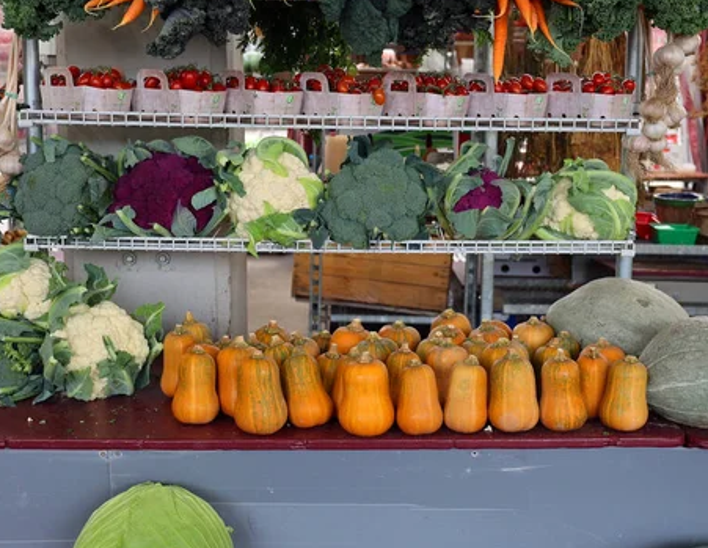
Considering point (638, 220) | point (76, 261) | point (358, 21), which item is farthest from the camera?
point (638, 220)

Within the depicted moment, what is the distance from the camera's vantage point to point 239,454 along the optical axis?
8.71ft

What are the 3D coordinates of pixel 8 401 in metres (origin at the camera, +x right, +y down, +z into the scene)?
(-0.97, 0.36, 2.88)

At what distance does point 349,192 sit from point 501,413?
84cm

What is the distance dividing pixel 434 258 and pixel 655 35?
24.2 feet

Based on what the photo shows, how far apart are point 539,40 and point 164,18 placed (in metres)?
1.16

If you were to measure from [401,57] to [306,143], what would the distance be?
135 cm

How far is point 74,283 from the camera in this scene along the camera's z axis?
3033mm

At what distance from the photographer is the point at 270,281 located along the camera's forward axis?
10723 mm

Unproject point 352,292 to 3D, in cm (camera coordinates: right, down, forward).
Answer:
(-1, 11, 613)

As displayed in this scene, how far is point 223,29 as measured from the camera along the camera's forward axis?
294 centimetres

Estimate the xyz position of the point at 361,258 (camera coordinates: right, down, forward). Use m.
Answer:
(0.05, -0.09, 6.07)

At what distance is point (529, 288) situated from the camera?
6.00m

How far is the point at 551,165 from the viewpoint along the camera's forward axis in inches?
244

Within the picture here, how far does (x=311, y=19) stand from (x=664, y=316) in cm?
173

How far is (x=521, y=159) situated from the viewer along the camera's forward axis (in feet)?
20.7

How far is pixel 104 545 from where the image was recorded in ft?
7.81

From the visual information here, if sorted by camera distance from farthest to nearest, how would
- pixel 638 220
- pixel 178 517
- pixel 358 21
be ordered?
pixel 638 220, pixel 358 21, pixel 178 517

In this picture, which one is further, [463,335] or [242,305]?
[242,305]

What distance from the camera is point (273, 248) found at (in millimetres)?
3106

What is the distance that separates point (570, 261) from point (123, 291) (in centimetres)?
325

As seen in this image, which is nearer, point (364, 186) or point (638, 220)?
point (364, 186)

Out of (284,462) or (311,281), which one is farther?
(311,281)
